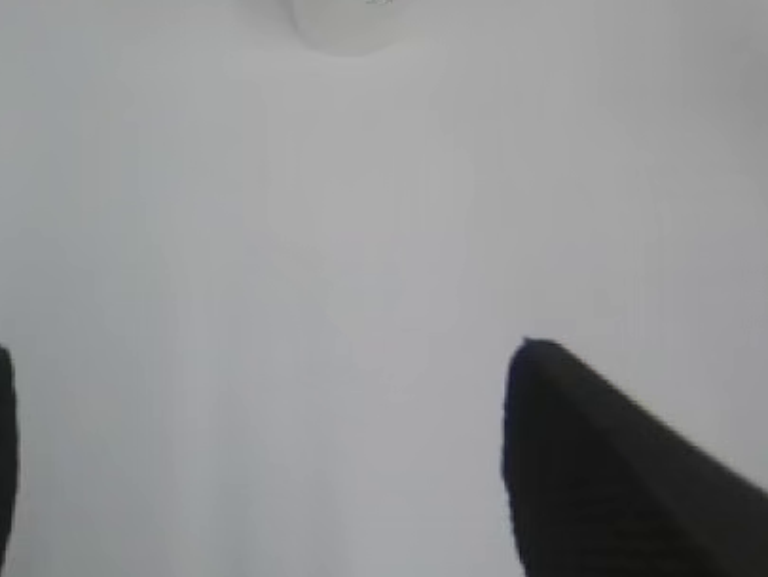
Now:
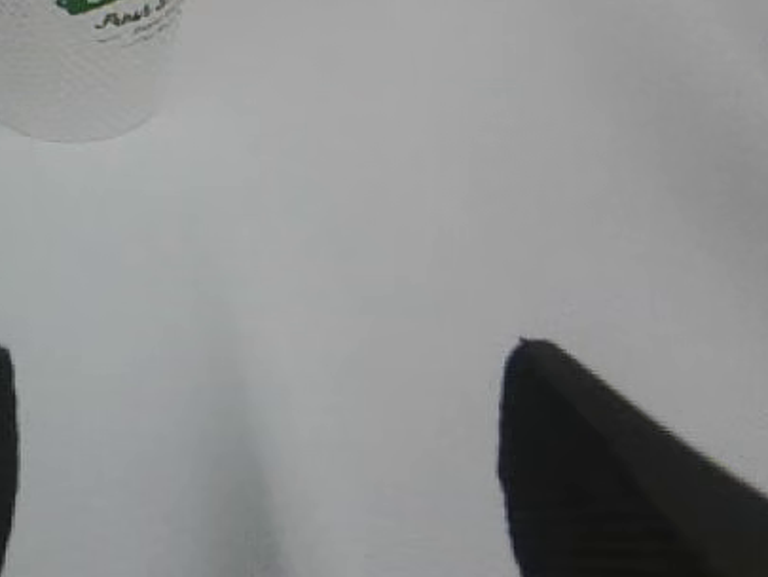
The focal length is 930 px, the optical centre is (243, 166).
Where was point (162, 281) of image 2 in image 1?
[392, 128]
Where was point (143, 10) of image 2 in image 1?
out of view
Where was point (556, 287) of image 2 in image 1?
[619, 142]
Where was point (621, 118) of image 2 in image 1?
[693, 46]
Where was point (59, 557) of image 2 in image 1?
[340, 238]
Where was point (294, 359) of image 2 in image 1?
[459, 168]
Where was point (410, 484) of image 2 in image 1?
[512, 227]
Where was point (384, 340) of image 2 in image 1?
[509, 162]
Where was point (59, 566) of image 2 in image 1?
[340, 241]
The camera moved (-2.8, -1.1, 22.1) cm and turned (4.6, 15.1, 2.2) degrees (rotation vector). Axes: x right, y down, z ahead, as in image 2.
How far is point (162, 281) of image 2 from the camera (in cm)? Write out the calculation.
In image 1: (392, 128)
Lens distortion: small
Without the rotation = (392, 128) rotated by (-4.6, -15.1, -2.2) degrees = (145, 202)
Shift in y = 202 - 281 = -79 px
Pixels from centre = 202 - 166 = 36 px
Depth = (focal length * move down - pixels from centre * move ahead) / shift = (930 * (-1.1) - 36 * 22.1) / (-79) = (-1023 - 795.6) / (-79) = -1818.6 / (-79) = 23.0 cm
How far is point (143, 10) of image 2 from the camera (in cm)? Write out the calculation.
In image 1: out of view, so can't triangulate
Depth by eye: about 23.2 cm
